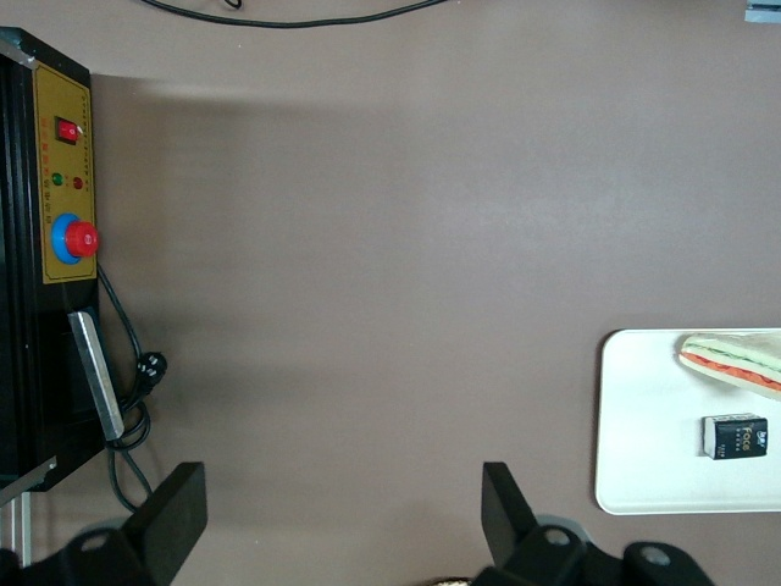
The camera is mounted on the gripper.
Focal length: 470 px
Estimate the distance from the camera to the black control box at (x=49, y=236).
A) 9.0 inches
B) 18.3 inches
B)
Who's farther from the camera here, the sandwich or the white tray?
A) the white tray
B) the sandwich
A)
